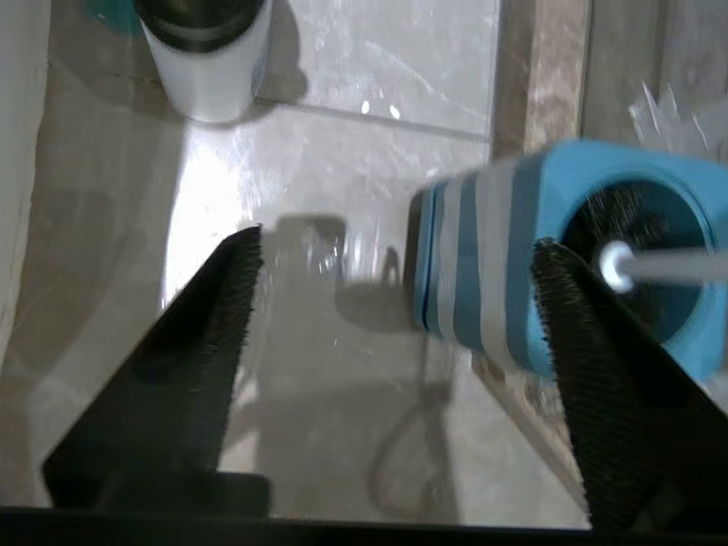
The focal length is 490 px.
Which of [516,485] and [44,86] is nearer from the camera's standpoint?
[44,86]

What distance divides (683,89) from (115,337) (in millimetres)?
479

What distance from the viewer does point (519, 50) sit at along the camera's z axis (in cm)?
35.3

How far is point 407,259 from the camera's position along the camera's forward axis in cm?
36.9

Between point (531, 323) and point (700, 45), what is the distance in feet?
1.168

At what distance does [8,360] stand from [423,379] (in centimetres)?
28.6

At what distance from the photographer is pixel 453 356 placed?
15.28 inches

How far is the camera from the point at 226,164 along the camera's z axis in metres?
0.329

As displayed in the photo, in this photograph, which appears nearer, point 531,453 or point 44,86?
point 44,86

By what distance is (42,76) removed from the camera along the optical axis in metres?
0.299

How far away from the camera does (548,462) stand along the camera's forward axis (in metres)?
0.417

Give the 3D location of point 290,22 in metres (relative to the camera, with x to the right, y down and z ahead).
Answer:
(-0.052, -0.174, 0.334)

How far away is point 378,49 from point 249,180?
0.134 meters

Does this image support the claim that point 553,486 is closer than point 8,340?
No

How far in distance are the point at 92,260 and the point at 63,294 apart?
0.029 metres

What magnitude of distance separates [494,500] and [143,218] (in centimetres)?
35.2

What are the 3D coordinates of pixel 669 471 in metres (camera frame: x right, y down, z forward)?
(0.044, 0.028, 0.070)

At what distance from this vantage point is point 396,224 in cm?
36.4

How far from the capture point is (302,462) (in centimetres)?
35.6

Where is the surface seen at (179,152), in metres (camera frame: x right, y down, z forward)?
(-0.124, -0.081, 0.321)

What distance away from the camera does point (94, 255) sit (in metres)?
0.311
